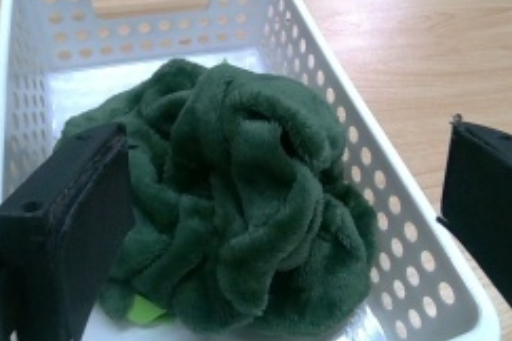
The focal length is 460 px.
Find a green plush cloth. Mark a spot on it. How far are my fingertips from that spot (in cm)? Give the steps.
Where the fingertips would meet: at (279, 154), depth ≈ 11.4 cm
Green plush cloth: at (247, 251), depth ≈ 17.8 cm
Forward = object depth - fingertip depth = 17.8 - 11.4 = 6.4 cm
Right of the fingertips ≈ -0.7 cm
Down from the fingertips ≈ 4.2 cm
Distance = √(forward² + right² + down²) = √(6.4² + (-0.7)² + 4.2²) = 7.7 cm
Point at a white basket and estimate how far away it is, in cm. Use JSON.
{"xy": [74, 55], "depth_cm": 31.8}
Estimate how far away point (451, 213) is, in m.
0.10
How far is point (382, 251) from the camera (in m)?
0.22
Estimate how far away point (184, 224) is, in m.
0.20
